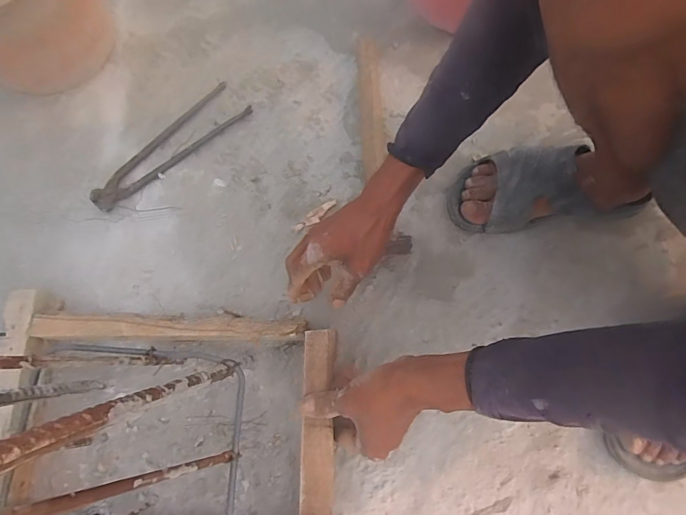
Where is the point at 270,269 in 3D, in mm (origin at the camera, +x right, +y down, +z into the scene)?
(-96, 16, 552)

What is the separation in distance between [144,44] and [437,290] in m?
0.569

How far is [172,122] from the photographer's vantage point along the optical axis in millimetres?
597

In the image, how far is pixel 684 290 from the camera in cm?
57.0

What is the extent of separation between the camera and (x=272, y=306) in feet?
1.758

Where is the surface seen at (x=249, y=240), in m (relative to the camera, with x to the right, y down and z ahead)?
(-0.127, -0.023, 0.567)

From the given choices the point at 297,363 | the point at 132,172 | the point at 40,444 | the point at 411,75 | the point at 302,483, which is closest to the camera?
the point at 40,444

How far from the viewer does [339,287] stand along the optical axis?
46.3cm

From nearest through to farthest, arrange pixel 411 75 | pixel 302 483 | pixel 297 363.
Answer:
1. pixel 302 483
2. pixel 297 363
3. pixel 411 75

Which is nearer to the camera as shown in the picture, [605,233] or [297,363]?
[297,363]

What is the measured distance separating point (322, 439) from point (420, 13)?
66.2 cm

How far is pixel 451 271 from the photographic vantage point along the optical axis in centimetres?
56.6

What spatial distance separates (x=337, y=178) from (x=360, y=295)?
0.564 ft

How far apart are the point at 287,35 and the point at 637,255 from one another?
603mm

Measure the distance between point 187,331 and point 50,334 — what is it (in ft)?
0.524

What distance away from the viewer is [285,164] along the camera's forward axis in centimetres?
59.9

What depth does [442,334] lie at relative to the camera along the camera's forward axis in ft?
1.758

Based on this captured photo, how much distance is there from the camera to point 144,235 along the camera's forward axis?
557 mm

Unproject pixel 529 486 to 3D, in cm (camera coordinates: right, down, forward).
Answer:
(22.3, 27.5, 50.0)

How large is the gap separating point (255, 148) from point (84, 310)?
31.1 cm

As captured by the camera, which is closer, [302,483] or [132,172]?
[302,483]

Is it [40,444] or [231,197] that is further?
[231,197]

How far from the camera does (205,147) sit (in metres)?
0.591
